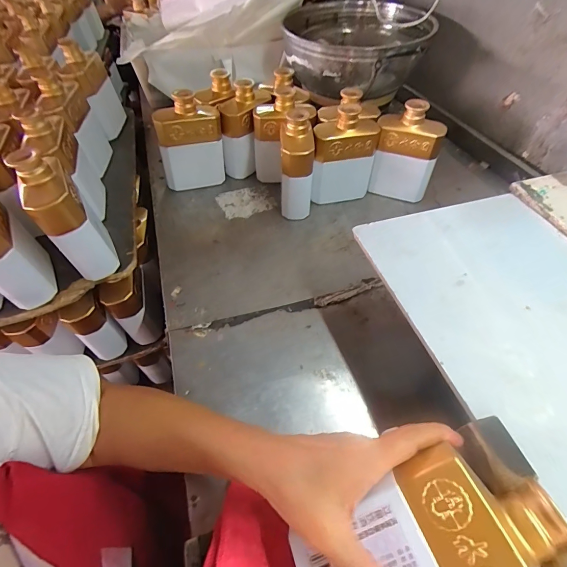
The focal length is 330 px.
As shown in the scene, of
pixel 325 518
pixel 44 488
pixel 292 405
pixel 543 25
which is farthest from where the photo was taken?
pixel 543 25

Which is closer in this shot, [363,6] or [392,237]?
[392,237]

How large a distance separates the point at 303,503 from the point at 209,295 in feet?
1.099

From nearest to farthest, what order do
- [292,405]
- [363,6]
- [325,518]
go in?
[325,518] < [292,405] < [363,6]

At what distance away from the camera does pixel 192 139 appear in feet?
1.997

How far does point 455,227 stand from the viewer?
1.337 feet

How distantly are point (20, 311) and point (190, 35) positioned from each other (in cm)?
69.0

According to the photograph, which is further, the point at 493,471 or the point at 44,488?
the point at 44,488

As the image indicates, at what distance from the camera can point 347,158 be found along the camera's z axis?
57.0 centimetres

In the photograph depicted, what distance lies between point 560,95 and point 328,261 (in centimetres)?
47.5

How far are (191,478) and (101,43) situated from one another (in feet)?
6.334

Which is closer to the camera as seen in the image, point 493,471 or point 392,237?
point 493,471

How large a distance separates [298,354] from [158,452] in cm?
20.4

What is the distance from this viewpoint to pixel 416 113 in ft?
1.729

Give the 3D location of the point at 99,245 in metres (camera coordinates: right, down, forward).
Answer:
(-0.261, -0.055, 0.473)

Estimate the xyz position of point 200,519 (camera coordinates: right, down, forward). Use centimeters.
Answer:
(-8.0, 22.8, 32.1)

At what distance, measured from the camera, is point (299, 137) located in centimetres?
53.1

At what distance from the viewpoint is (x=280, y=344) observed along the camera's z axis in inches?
17.61

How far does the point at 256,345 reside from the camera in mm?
445

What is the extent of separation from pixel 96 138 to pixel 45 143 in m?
0.180

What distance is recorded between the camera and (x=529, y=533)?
195 millimetres

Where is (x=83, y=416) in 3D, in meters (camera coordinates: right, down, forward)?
(-0.176, 0.117, 0.292)

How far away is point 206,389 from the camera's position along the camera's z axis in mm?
406
